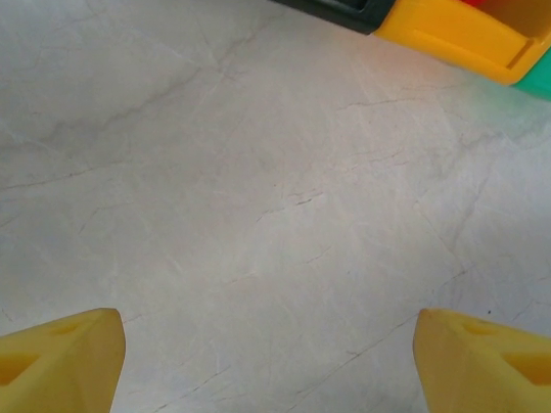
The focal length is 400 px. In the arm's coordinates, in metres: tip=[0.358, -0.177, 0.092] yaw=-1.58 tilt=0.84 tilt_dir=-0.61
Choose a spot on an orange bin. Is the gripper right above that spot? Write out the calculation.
Orange bin: pixel (498, 38)
Spot straight below the gripper: (168, 306)
Gap right in the picture: about 0.165 m
Gap up in the picture: about 0.137 m
Picture right, in the arm's axes = (cos(yaw), sin(yaw)) = (cos(-1.58), sin(-1.58)) = (-0.009, -1.000)
Picture up, in the arm's axes = (-sin(yaw), cos(yaw)) = (1.000, -0.009)
Move = gap right * picture right + gap up * picture up = 0.165 * (-0.009, -1.000) + 0.137 * (1.000, -0.009) = (0.136, -0.166) m
Goal = tip + move = (0.358, -0.177) + (0.136, -0.166) = (0.494, -0.343) m
Distance to move = sqrt(0.136^2 + (-0.166)^2) = 0.215 m
Lined up (within 0.02 m)? 0.215 >= 0.02, so no
